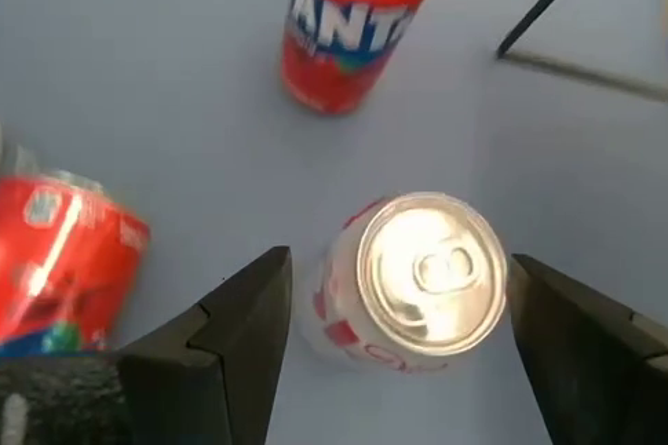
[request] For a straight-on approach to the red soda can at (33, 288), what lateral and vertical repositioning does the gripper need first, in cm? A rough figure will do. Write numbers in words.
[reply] left thirteen centimetres, then down three centimetres
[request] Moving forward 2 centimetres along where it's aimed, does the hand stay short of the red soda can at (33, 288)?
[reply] yes
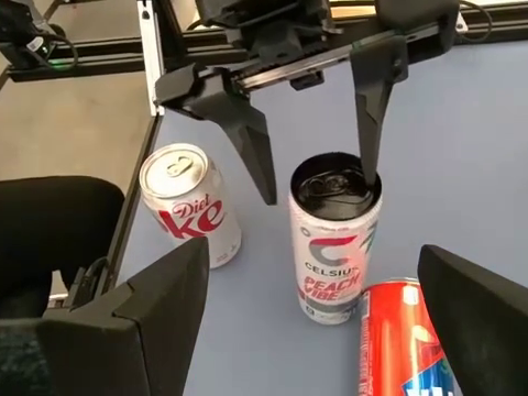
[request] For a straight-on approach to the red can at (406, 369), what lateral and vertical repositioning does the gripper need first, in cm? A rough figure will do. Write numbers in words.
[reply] right seven centimetres, then down fourteen centimetres
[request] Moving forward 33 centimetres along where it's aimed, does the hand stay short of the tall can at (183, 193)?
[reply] no
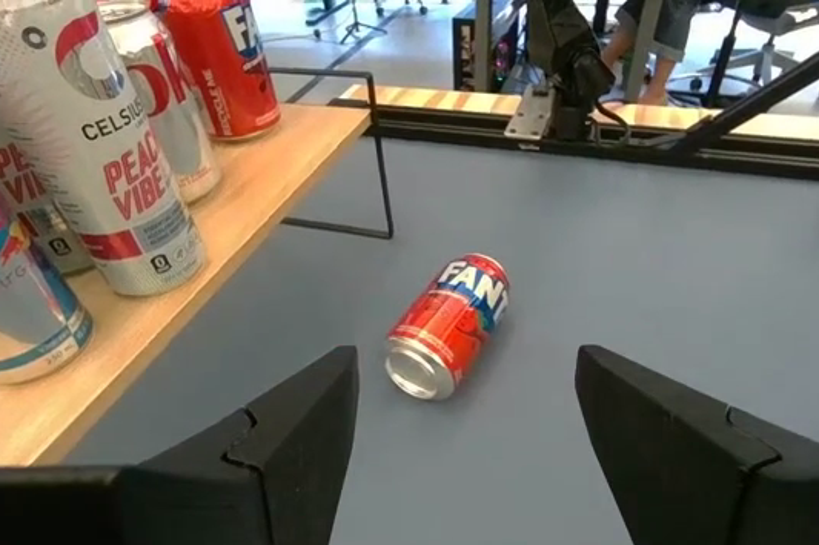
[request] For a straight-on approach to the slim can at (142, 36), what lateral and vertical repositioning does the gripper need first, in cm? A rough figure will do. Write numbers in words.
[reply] left seventeen centimetres, then up nine centimetres
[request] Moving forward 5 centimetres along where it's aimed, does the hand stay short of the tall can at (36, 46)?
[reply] yes
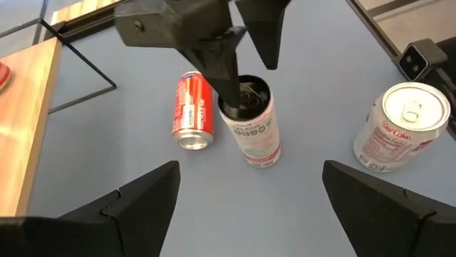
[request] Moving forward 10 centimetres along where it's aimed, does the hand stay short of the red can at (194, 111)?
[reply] yes
